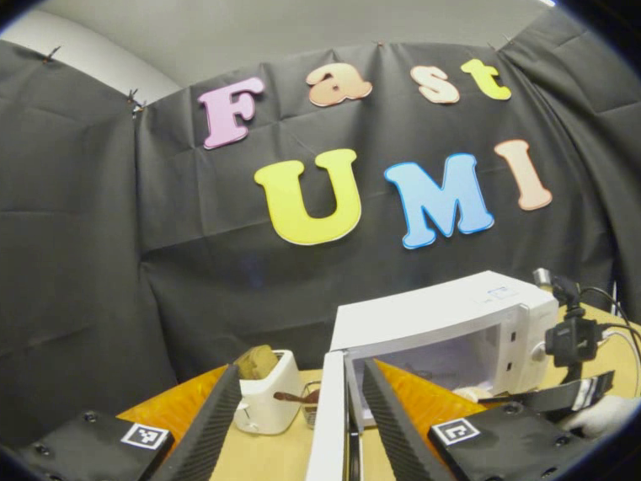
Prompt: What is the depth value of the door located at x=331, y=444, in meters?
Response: about 0.194 m

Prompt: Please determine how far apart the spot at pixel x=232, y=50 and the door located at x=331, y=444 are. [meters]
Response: about 2.808 m

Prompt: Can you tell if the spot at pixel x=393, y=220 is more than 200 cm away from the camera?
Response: no

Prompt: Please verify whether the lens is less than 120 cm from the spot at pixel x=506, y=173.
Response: yes

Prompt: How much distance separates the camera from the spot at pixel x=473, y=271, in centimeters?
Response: about 83.4 cm

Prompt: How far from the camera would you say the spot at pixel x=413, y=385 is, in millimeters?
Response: about 111 mm

